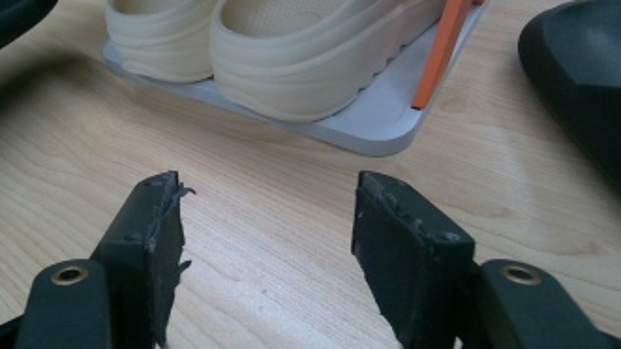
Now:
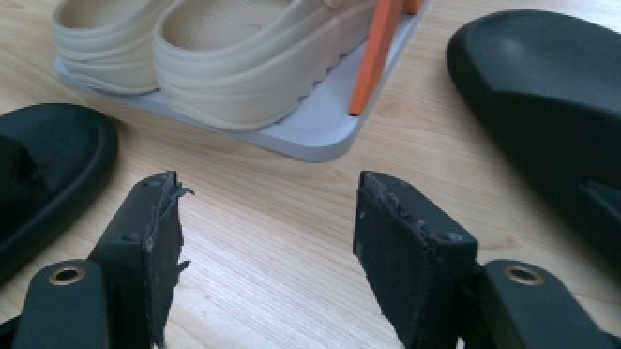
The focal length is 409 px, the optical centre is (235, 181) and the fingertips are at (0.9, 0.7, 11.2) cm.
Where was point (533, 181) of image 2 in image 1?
out of view
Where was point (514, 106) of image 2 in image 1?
[603, 101]
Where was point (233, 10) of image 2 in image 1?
out of view
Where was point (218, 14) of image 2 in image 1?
[274, 1]
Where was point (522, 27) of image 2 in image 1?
[606, 16]
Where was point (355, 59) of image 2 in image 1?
[418, 49]
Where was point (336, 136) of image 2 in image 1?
[398, 129]
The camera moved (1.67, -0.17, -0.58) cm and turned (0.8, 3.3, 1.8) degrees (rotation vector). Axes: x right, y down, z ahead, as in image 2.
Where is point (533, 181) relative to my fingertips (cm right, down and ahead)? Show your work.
In image 1: out of view, so can't triangulate
Estimated depth ≈ 18.5 cm
Right of the camera = (x − centre x) × depth / focal length = (533 − 235) × 18.5 / 409 = 13.5 cm
Down from the camera = (y − centre y) × depth / focal length = (181 − 181) × 18.5 / 409 = 0.0 cm
From the fingertips = (right, down, depth) − fingertips = (13.5, 0.0, 18.5) − (0.9, 0.7, 11.2) = (12.6, -0.7, 7.3) cm
Between the fingers? no
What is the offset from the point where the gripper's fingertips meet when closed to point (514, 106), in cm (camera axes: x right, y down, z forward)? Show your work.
In image 1: (603, 101)
Lens distortion: small
With the camera's turn undone = (603, 101) rotated by (-0.8, -3.3, -1.8) degrees = (559, 100)
Parallax in x = 559 − 514 = 45 px
Pixels from centre = 559 − 235 = 324 px
Depth = (focal length × move right − pixels from centre × move ahead) / parallax = (409 × 1.67 − 324 × (-0.58)) / 45 = (683.03 − (-187.92)) / 45 = 870.95 / 45 = 19.4 cm
Right of the camera ≈ 13.4 cm
Down from the camera ≈ -3.6 cm
From the fingertips = (right, down, depth) − fingertips = (13.4, -3.6, 19.4) − (0.9, 0.7, 11.2) = (12.5, -4.3, 8.2) cm
Between the fingers? no
